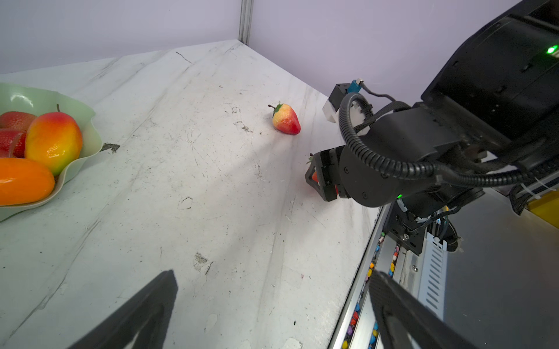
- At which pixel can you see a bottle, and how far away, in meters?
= Not visible
- Distance of the mango located at (52, 139) from the lens? I need it in meters. Digits only.
= 0.24
